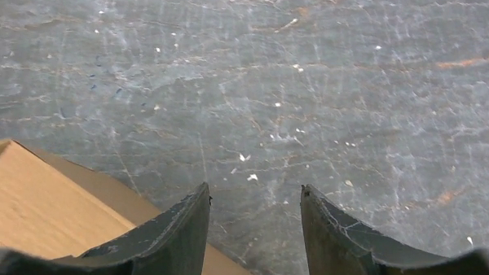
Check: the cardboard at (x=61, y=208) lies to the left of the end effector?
Yes

